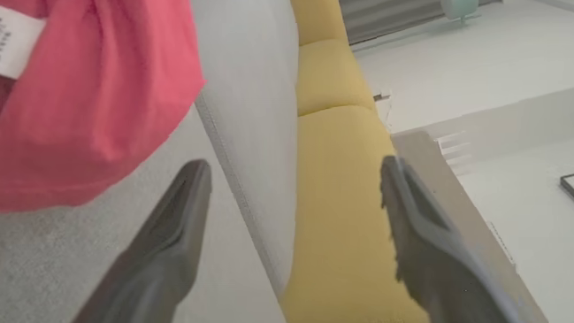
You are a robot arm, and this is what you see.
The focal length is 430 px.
Input: Estimate how far from the lens the surface at (63,126) is.
[A] 6.1 inches [B] 3.6 inches
Output: A
Input: Depth estimate for the surface at (267,34), please.
[A] 24.7 inches [B] 5.8 inches [C] 12.0 inches [D] 50.8 inches
Output: D
Input: Judging from the image, how far is the surface at (63,126) from the surface at (225,78)?
[A] 14.2 inches [B] 23.5 inches
Output: B
Input: Estimate the distance from the camera to the surface at (409,35).
[A] 62.4 inches [B] 298.8 inches [C] 136.5 inches [D] 654.0 inches
Output: C
Input: What's the distance from my viewpoint to the surface at (383,305)?
[A] 20.2 inches [B] 34.0 inches
Output: B
Input: If I'm looking through this camera, how far away is the surface at (225,78)?
[A] 7.5 inches [B] 14.8 inches [C] 29.0 inches
Output: C
